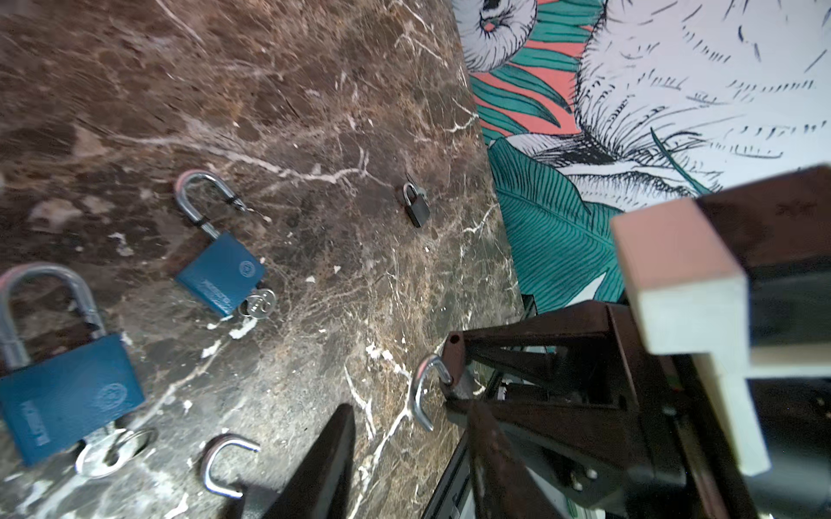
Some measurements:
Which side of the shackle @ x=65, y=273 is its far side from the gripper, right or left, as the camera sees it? left
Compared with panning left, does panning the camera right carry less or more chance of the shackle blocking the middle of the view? less
